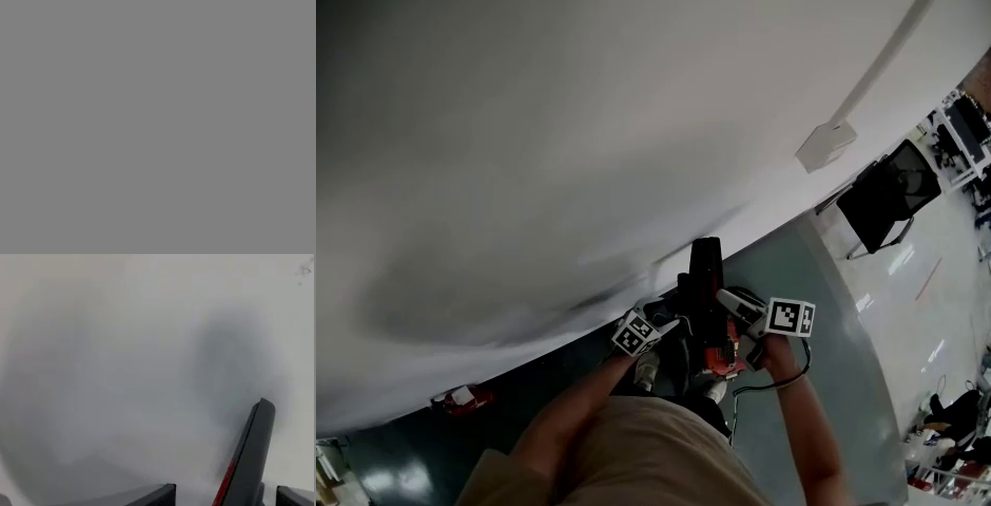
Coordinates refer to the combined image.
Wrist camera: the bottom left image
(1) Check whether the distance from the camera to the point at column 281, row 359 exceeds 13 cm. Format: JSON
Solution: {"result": true}
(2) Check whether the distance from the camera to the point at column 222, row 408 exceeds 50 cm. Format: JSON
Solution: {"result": false}
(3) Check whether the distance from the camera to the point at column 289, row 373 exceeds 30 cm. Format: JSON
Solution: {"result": false}
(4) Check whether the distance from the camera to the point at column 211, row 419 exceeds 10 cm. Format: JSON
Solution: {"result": true}
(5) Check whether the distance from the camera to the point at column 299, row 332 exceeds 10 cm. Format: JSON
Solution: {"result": true}
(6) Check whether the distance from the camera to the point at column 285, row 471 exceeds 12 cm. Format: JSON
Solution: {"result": true}
